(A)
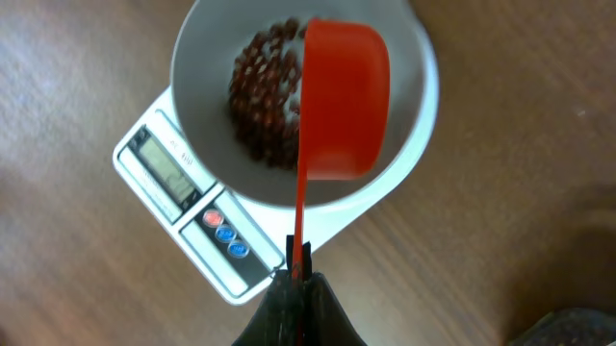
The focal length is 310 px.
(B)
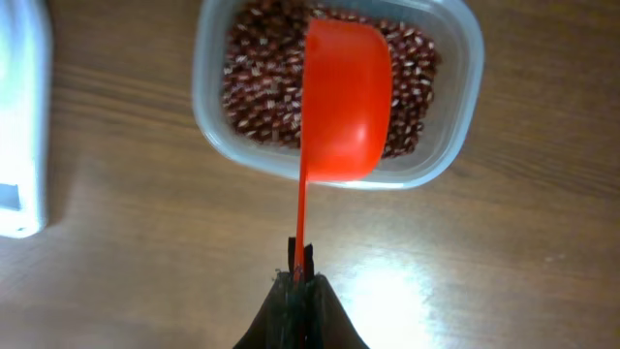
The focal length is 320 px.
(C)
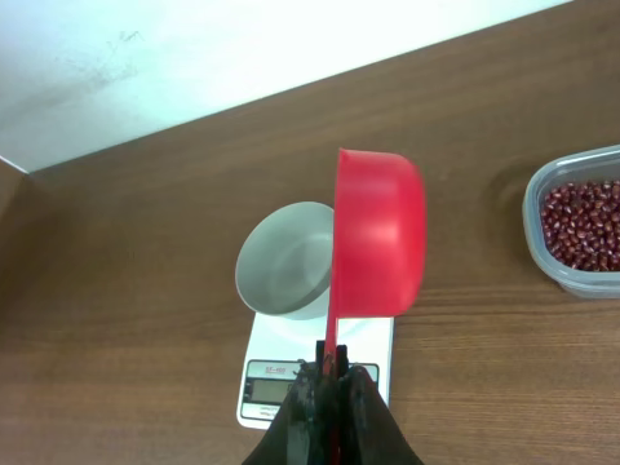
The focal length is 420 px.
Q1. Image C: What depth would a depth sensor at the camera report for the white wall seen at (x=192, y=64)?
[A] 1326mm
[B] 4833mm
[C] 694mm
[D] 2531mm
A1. [C]

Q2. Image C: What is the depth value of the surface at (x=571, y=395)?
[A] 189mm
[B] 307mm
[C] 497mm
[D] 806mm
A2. [B]

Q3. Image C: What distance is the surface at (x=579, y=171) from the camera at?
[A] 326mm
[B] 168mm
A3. [A]

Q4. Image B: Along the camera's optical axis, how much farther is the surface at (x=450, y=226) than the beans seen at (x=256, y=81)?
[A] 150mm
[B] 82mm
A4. [B]

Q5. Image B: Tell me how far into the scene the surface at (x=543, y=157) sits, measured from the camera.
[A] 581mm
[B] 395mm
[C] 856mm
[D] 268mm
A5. [D]

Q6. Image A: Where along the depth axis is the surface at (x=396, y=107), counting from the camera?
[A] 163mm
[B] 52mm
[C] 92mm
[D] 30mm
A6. [A]

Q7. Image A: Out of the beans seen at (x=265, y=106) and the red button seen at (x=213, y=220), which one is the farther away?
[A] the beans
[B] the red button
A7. [B]

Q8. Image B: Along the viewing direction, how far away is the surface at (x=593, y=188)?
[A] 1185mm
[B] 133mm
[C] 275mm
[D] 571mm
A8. [C]

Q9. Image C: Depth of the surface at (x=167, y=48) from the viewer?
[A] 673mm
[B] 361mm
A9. [A]

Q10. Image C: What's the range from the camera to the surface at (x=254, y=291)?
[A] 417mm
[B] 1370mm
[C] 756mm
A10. [A]

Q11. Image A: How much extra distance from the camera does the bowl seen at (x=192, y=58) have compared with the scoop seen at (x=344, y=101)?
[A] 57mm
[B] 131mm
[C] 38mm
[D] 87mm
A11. [A]

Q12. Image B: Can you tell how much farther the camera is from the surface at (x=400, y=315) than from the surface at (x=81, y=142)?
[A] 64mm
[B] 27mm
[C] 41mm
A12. [C]

